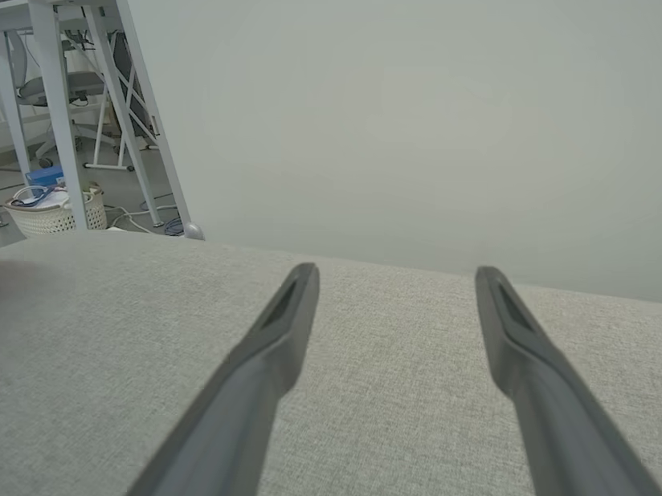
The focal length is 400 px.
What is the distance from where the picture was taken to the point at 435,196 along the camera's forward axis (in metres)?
0.555

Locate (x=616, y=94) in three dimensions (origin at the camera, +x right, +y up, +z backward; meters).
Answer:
(0.315, 0.171, -0.391)

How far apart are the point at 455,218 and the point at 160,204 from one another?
1486mm

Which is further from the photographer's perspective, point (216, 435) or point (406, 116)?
point (406, 116)

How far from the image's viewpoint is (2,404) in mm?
267

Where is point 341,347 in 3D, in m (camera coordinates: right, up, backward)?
(0.008, -0.068, -0.271)

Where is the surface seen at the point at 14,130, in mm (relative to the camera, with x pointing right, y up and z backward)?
(-1224, 458, -1643)

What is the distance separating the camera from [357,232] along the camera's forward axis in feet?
2.141

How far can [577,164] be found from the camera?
1.455ft

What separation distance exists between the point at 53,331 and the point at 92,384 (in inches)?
3.57

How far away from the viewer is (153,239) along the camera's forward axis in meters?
0.506

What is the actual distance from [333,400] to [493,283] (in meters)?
0.163

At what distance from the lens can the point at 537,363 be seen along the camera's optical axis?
0.233ft

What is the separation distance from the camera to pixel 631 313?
282 mm

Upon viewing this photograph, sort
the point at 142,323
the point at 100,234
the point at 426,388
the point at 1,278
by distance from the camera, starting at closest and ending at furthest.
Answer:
the point at 426,388
the point at 142,323
the point at 1,278
the point at 100,234

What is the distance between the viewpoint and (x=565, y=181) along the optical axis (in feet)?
1.510

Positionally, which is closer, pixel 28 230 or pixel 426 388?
pixel 426 388

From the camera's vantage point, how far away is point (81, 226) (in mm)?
1245

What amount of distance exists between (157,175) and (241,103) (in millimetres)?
1691

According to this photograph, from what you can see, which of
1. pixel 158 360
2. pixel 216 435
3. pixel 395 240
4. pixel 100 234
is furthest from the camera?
pixel 395 240

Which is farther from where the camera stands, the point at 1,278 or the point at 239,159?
the point at 239,159

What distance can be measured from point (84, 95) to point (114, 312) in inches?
102.76

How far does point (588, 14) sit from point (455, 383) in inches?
16.06
